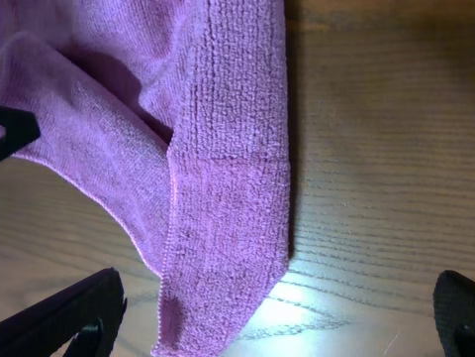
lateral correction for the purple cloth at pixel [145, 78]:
Left
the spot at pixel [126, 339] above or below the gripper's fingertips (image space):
Below
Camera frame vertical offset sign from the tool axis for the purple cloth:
Up
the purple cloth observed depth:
20.9 cm
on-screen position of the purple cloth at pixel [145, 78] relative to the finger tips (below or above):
Above
